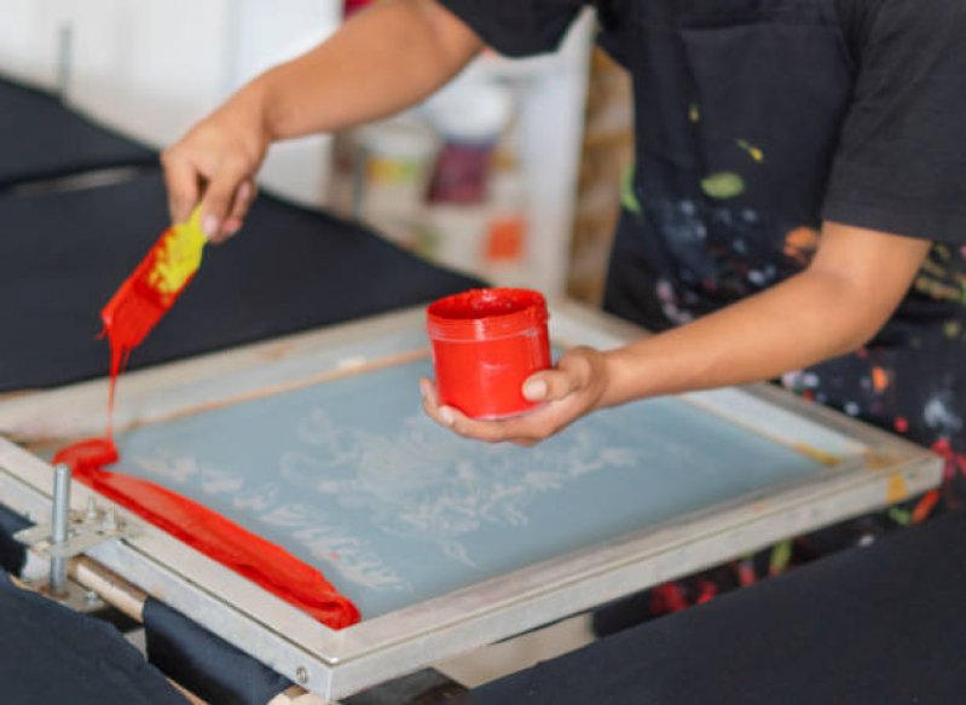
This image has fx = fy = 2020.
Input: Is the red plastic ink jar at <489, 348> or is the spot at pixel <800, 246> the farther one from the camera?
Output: spot at pixel <800, 246>
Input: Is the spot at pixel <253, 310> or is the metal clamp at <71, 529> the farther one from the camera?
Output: spot at pixel <253, 310>
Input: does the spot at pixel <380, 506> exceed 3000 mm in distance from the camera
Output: No.
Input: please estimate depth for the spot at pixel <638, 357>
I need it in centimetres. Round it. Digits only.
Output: 156
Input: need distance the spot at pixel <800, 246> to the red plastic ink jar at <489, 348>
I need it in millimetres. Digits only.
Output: 509
